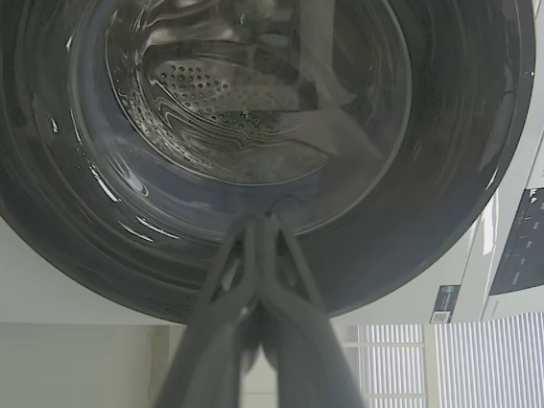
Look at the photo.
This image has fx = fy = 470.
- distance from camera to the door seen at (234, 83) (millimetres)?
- 464 millimetres
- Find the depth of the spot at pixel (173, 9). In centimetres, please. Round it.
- 42 centimetres
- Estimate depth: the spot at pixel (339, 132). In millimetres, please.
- 470 millimetres
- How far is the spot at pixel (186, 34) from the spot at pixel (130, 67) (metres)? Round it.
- 0.06 metres
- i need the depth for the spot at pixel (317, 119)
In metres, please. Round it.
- 0.47 metres
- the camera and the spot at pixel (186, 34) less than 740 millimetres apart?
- Yes
